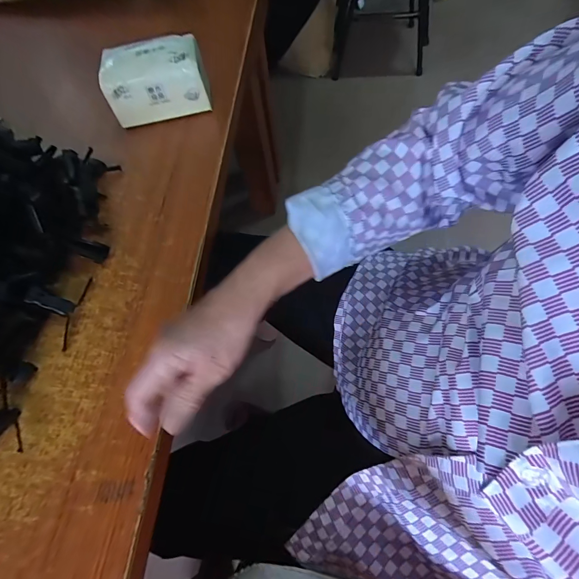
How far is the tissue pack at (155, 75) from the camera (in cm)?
49.4
